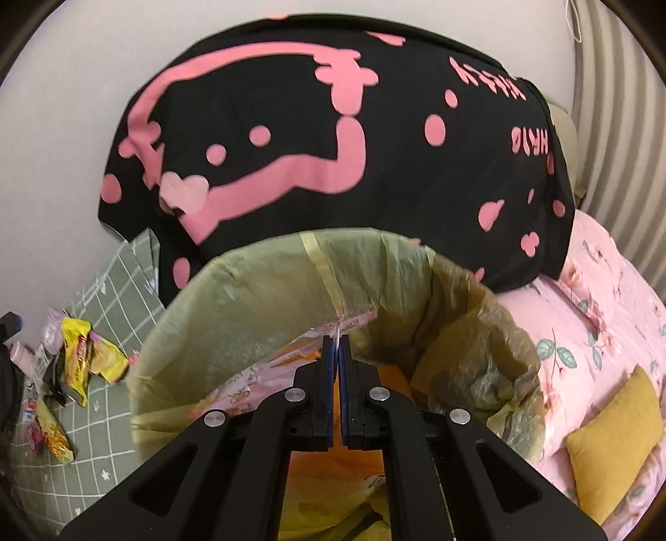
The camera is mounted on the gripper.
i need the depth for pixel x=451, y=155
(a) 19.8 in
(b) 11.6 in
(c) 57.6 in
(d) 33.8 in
b

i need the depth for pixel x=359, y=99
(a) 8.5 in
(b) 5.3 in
a

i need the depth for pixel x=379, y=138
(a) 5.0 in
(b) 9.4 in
b

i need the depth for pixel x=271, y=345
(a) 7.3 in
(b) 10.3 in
a

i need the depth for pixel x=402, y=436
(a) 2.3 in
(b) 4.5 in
a

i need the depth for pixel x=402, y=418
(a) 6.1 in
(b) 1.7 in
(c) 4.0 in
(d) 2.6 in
d

